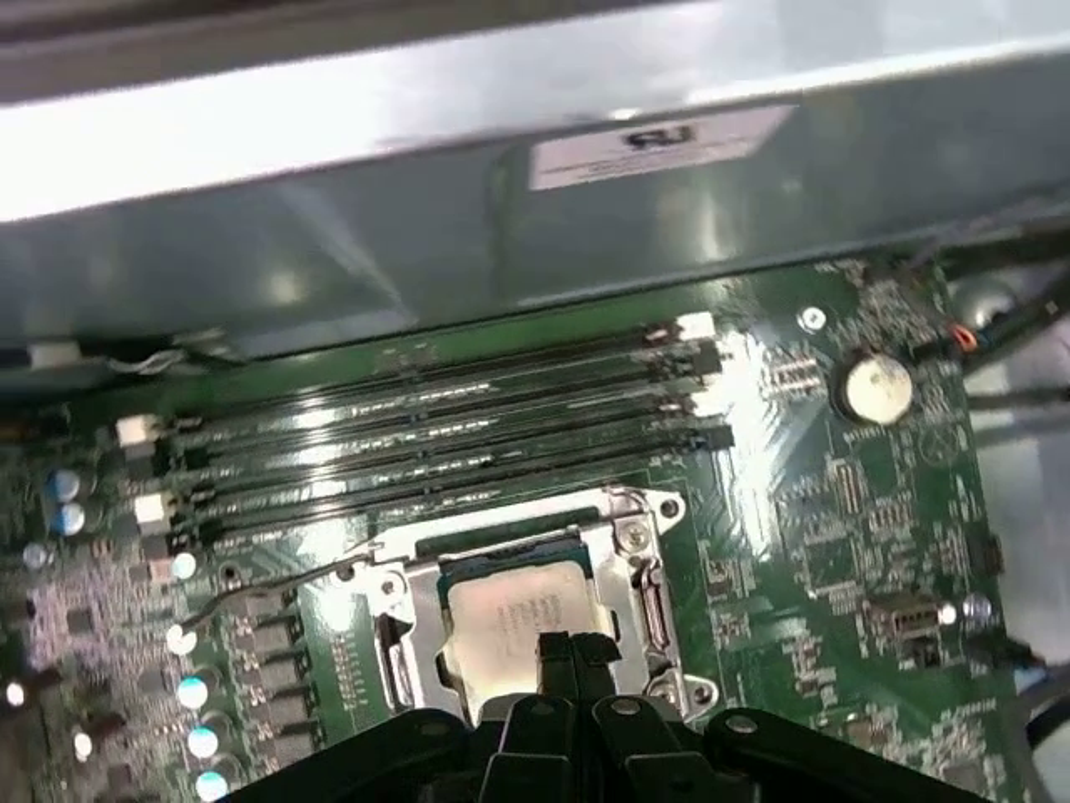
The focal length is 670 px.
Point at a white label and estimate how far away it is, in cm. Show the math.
Location: (729, 134)
Edge pixels: (532, 167), (776, 127)
Size in pixels = sqrt((776 - 532)**2 + (167 - 127)**2) = 247 px
Physical size ~ 3.1 cm
Distance from the camera = focal length * physical size / size in pixels = 670 * 3.1 / 247 = 8.4 cm
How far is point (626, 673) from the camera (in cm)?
18.5
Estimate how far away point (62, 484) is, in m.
0.175
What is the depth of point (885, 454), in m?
0.196
